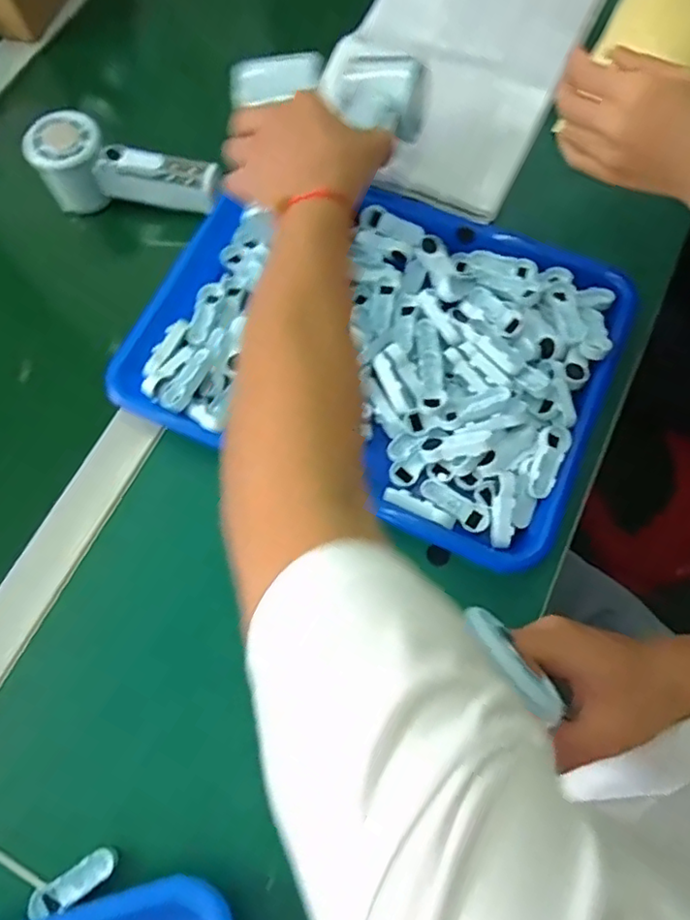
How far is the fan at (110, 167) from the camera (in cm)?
49.9
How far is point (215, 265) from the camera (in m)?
0.426
